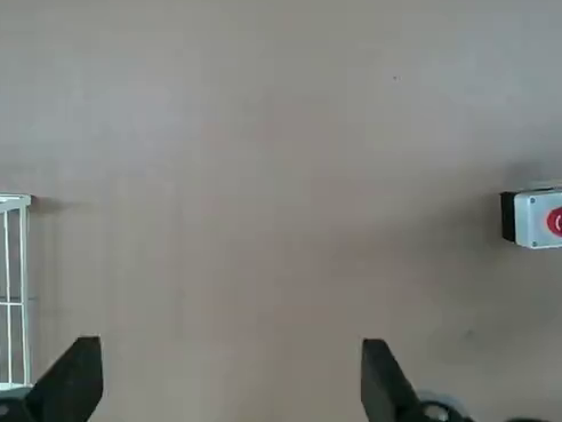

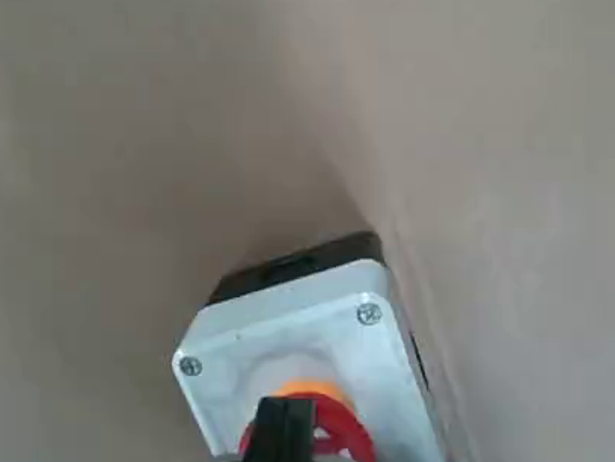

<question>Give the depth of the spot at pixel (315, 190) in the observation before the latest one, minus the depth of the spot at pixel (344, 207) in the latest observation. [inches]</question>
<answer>16.2 inches.</answer>
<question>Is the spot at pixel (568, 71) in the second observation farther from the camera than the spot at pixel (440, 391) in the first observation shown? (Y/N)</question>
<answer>N.</answer>
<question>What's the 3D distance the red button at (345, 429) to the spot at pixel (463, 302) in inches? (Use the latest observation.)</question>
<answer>3.7 inches.</answer>
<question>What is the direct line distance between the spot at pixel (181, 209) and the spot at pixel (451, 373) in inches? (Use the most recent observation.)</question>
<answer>5.1 inches.</answer>
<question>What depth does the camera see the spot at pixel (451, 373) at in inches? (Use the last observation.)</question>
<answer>9.6 inches.</answer>
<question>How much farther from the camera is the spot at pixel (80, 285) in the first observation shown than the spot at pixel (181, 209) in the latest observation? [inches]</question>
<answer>16.2 inches.</answer>
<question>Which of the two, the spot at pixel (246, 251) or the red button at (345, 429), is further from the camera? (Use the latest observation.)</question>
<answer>The spot at pixel (246, 251).</answer>
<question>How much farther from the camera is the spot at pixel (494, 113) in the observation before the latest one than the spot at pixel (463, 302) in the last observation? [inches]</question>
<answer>15.6 inches.</answer>
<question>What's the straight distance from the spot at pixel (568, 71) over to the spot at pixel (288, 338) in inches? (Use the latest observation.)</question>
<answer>5.4 inches.</answer>
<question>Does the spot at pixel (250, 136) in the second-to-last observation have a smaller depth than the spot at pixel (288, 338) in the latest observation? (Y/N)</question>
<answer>N.</answer>
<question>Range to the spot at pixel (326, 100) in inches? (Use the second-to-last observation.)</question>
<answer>24.3 inches.</answer>
